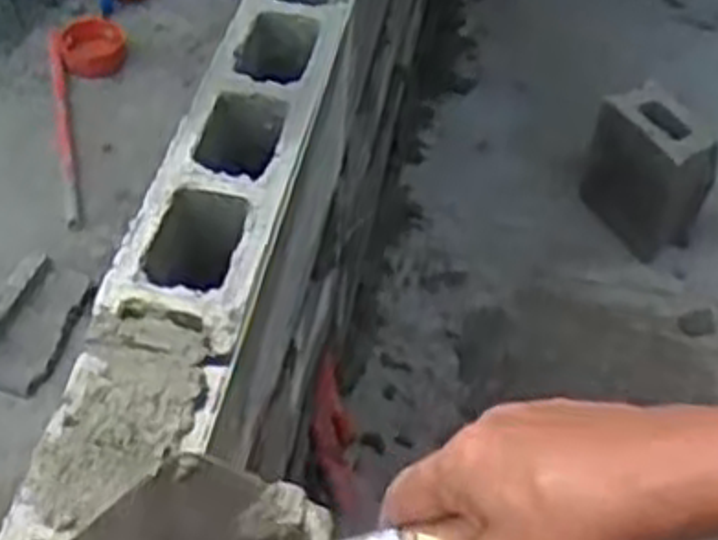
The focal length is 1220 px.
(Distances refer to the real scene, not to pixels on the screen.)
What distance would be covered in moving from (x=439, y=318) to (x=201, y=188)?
952mm

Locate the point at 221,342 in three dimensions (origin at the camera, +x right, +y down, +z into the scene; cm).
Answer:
(-8.9, 4.6, 79.5)

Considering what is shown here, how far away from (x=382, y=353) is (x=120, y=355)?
91.5 centimetres

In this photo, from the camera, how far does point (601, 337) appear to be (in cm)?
175.1

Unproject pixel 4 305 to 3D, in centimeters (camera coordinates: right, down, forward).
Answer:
(-48.9, 4.8, 169.2)

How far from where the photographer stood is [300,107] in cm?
97.2

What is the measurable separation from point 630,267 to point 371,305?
41.5 cm

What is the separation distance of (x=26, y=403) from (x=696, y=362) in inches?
35.94

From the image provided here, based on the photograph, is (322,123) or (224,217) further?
(322,123)

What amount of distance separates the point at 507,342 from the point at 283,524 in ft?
3.947

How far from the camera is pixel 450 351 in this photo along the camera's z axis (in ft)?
5.752

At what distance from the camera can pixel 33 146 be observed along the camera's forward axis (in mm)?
2023

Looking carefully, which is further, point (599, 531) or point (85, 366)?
point (85, 366)

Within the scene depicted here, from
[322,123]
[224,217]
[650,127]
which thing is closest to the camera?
[224,217]

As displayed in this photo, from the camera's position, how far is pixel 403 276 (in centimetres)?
184.1

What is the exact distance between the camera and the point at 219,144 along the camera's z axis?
0.959 metres

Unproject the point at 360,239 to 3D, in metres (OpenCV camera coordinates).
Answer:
(0.002, -0.038, 1.476)

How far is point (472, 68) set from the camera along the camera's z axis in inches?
81.63

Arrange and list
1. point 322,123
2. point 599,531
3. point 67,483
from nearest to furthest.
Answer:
point 599,531, point 67,483, point 322,123

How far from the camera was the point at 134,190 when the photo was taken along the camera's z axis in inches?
75.32

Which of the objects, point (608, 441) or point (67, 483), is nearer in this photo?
point (608, 441)

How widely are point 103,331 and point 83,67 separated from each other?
1.426 meters

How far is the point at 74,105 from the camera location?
6.750 ft
